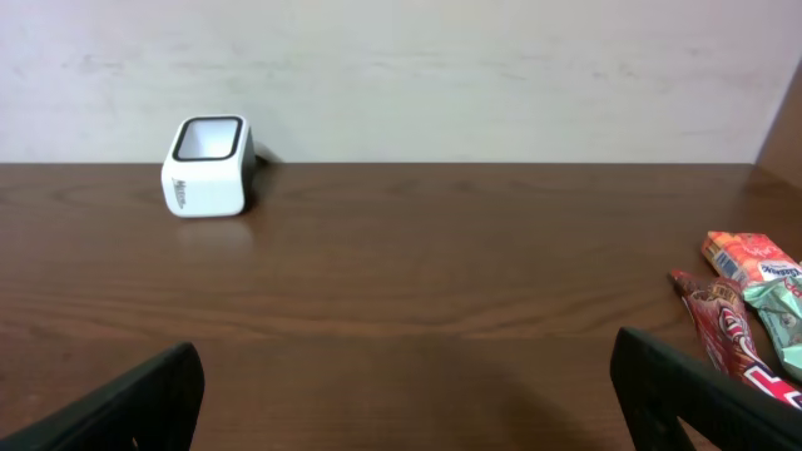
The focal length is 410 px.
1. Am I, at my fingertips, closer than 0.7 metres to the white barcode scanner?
Yep
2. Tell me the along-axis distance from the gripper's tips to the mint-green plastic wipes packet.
Approx. 0.205 metres
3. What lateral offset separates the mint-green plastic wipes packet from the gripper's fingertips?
Right by 0.305 metres
